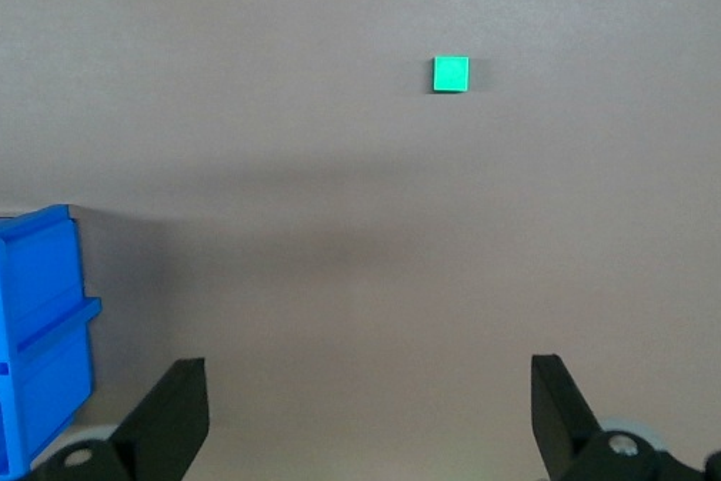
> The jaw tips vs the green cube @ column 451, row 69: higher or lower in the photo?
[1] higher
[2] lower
[2]
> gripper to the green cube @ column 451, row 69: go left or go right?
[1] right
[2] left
[1]
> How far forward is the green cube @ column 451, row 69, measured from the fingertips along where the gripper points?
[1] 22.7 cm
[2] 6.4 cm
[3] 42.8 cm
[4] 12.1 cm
[3]
